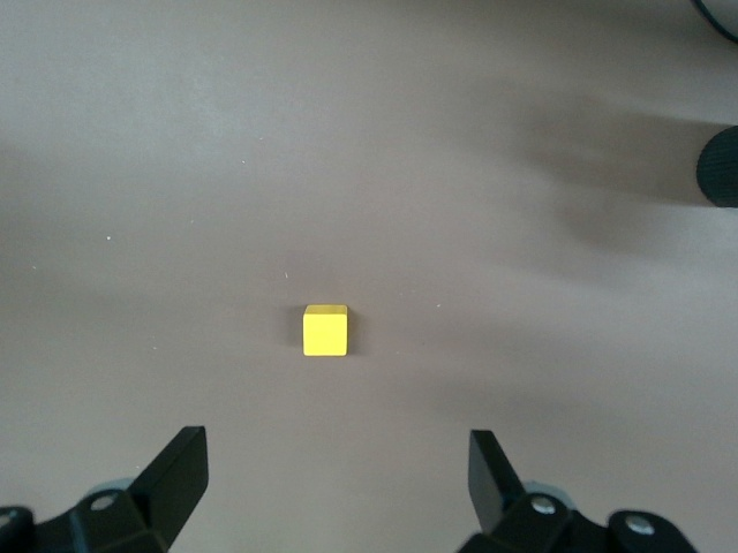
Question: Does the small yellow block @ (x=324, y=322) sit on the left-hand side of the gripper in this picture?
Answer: yes

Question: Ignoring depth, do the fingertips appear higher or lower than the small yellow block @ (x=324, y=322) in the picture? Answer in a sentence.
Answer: In the picture, the fingertips appear lower than the small yellow block @ (x=324, y=322).

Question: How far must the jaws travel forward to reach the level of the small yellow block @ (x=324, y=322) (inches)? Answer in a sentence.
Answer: The fingertips would come level with the small yellow block @ (x=324, y=322) after a forward move of 13.6in.

